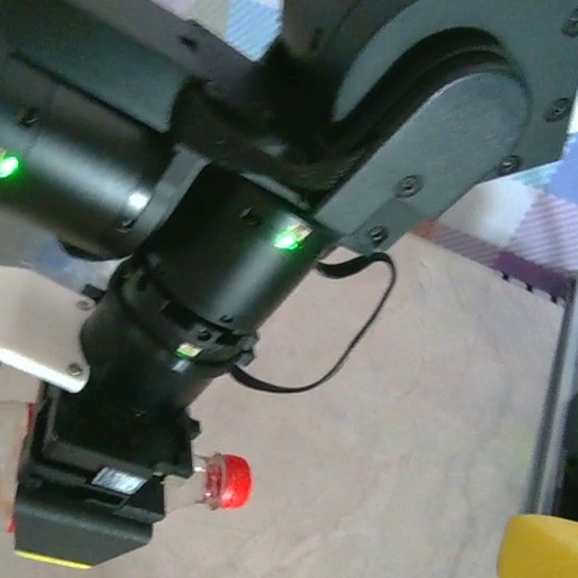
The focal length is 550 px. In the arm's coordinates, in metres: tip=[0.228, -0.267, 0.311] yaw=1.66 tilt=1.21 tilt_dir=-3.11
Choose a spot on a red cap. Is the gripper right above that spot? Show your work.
Red cap: at (236, 484)
Spot straight below the gripper: below the picture
Error right in the picture: about 0.035 m
Error up in the picture: about 0.112 m
Picture right, in the arm's axes = (cos(yaw), sin(yaw)) = (cos(1.66), sin(1.66)) = (-0.089, 0.996)
Picture up, in the arm's axes = (-sin(yaw), cos(yaw)) = (-0.996, -0.089)
Move = error right * picture right + error up * picture up = 0.035 * (-0.089, 0.996) + 0.112 * (-0.996, -0.089) = (-0.115, 0.025) m
Goal = tip + move = (0.228, -0.267) + (-0.115, 0.025) = (0.113, -0.242) m
Length of the move = sqrt((-0.115)^2 + 0.025^2) = 0.118 m
Lined up (within 0.02 m)? 0.118 >= 0.02, so no
